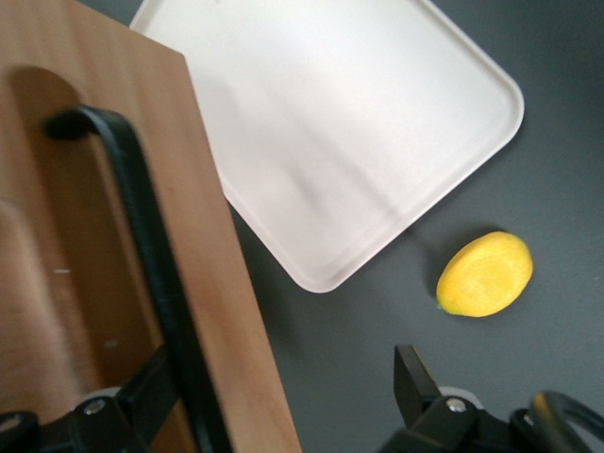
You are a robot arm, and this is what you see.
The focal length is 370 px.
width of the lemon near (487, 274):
5.6 cm
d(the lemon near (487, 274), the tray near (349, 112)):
19.0 cm
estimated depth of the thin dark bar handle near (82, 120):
13.6 cm
